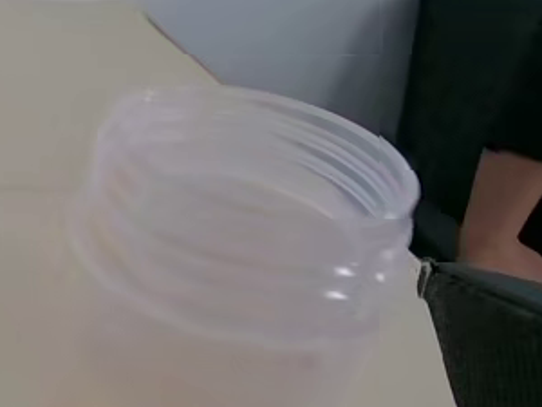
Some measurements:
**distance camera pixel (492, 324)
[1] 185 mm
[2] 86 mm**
2

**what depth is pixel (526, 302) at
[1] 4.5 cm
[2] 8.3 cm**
2

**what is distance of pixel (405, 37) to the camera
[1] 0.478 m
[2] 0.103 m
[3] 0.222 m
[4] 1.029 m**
4

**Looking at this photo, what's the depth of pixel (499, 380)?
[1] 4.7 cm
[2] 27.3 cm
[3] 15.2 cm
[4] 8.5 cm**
4

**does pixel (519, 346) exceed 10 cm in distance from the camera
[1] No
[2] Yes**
1

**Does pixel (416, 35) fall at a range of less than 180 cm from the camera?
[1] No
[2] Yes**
2

